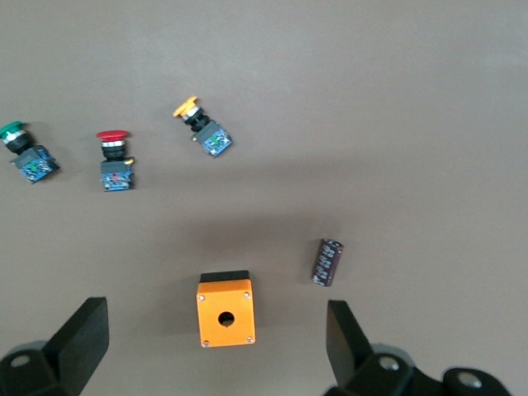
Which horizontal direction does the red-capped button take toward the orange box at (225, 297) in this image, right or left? Right
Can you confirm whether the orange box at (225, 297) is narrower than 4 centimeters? No
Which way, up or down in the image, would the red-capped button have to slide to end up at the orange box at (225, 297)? Down
